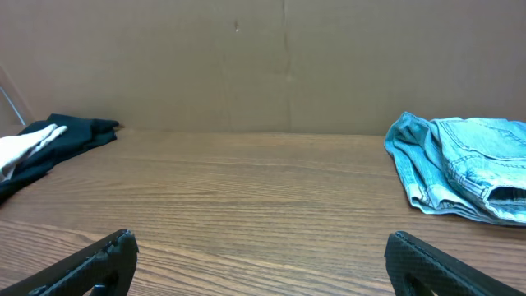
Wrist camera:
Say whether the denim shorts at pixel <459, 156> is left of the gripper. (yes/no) no
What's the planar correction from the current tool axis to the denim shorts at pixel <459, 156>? Go 11.1 in right and 3.9 in down.
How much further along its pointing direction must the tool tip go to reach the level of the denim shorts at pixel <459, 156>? Around 10.6 in forward.
